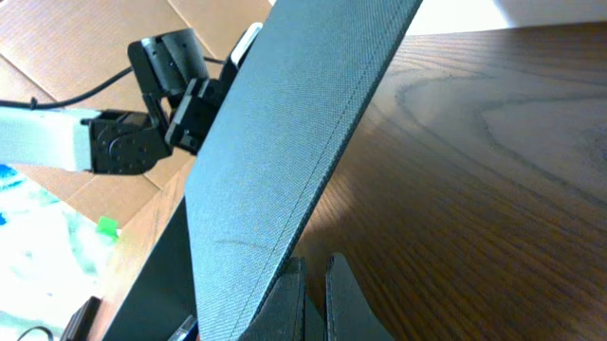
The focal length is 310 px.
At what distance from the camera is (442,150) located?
0.845 ft

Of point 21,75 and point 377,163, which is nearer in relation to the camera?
point 377,163

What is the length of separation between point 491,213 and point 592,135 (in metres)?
0.073

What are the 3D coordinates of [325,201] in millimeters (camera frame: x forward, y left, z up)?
(323, -26, -34)

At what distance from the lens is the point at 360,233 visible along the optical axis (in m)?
0.259

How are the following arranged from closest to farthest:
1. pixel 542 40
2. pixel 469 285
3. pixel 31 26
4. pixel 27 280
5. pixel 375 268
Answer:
pixel 469 285 → pixel 375 268 → pixel 542 40 → pixel 31 26 → pixel 27 280

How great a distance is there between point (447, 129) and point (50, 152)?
37.3 centimetres

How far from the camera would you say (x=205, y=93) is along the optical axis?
248 millimetres

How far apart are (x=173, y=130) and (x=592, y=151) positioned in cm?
28.8

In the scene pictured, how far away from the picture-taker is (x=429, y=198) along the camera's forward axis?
0.772 feet

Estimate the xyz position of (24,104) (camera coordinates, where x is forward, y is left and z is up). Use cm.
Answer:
(31.1, 28.3, 6.6)

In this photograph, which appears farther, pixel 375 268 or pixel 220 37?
pixel 220 37

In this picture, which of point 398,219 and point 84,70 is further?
point 84,70

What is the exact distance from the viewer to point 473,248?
187 mm

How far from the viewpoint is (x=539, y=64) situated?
9.67 inches

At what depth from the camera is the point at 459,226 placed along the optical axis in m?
0.203

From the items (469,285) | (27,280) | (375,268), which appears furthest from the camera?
(27,280)

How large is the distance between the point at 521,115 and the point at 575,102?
30mm

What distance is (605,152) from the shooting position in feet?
0.564

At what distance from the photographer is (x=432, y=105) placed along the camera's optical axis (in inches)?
12.09

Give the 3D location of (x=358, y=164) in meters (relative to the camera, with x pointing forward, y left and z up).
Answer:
(0.328, -0.061, 0.005)

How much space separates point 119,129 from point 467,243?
1.045 ft

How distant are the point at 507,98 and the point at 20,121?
42.8 centimetres
